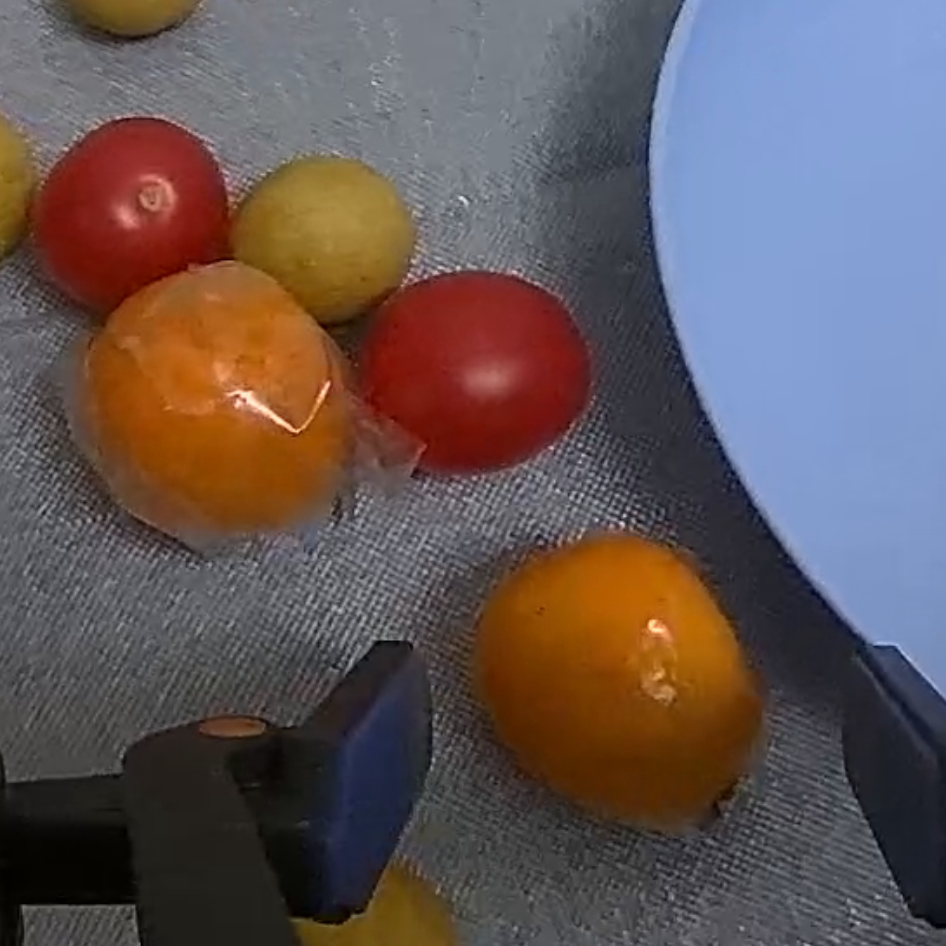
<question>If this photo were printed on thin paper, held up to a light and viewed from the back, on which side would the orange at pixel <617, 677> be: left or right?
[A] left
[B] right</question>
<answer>A</answer>
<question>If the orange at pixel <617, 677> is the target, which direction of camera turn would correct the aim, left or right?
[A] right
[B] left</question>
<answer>A</answer>
